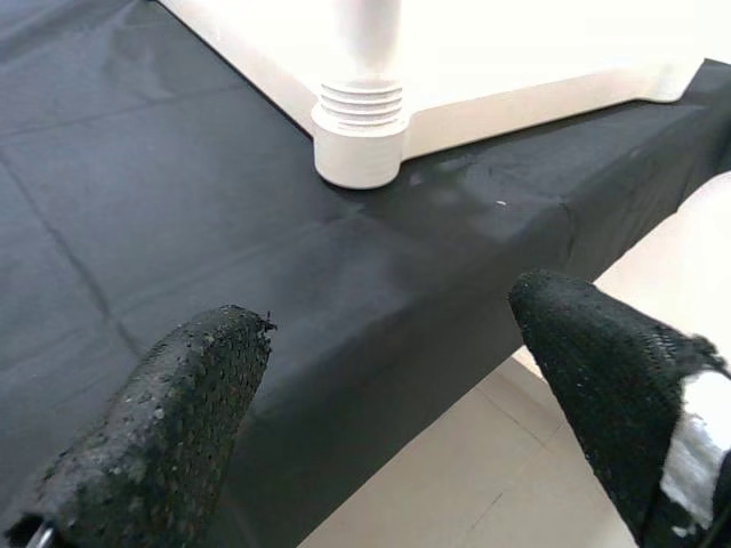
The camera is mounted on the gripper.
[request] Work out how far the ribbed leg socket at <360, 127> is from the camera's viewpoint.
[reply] 25.4 centimeters.
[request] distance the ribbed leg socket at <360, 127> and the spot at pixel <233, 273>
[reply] 10.7 centimeters.
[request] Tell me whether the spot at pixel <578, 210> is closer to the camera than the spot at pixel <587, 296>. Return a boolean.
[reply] False
